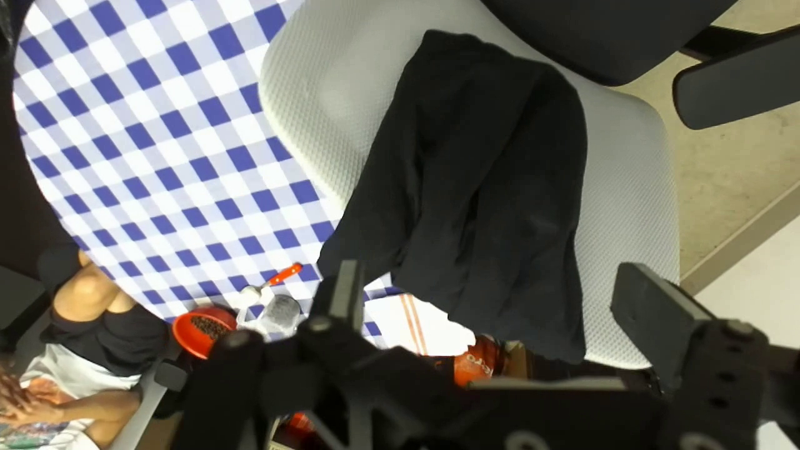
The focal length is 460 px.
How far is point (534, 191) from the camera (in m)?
0.350
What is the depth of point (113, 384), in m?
1.409
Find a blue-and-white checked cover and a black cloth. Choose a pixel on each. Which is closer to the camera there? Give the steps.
Blue-and-white checked cover: at (182, 194), depth: about 83.8 cm
Black cloth: at (459, 220), depth: about 34.9 cm
Comparison: 34.9 < 83.8
Answer: black cloth
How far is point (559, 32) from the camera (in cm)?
71.3
